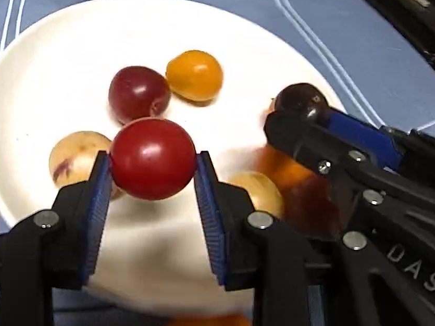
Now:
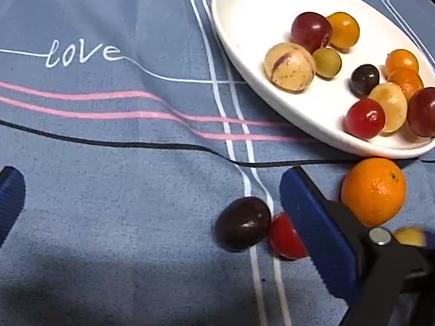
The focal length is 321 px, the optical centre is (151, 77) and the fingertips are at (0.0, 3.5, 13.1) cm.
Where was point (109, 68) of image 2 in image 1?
out of view
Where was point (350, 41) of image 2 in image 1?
[209, 90]
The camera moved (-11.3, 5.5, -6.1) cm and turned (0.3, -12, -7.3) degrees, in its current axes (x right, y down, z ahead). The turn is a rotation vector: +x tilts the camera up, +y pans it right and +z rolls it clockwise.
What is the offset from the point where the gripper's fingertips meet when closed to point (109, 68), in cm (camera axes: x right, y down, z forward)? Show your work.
Same point in image 1: out of view, so can't triangulate
Depth by eye ≈ 22.4 cm
Right of the camera = (x - centre x) · depth / focal length = (109 - 151) · 22.4 / 321 = -2.9 cm
Down from the camera = (y - centre y) · depth / focal length = (68 - 77) · 22.4 / 321 = -0.6 cm
Offset = (right, down, depth) - fingertips = (-2.9, -0.6, 22.4) - (0.0, 3.5, 13.1) = (-2.9, -4.1, 9.3) cm
Between the fingers? no
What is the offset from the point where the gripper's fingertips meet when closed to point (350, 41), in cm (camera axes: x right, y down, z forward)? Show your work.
Same point in image 1: (209, 90)
Lens distortion: too large to triangulate
Depth by eye ≈ 27.0 cm
Right of the camera ≈ 19.6 cm
Down from the camera ≈ -3.5 cm
Offset = (right, down, depth) - fingertips = (19.6, -3.5, 27.0) - (0.0, 3.5, 13.1) = (19.6, -7.0, 13.9) cm
Between the fingers? no
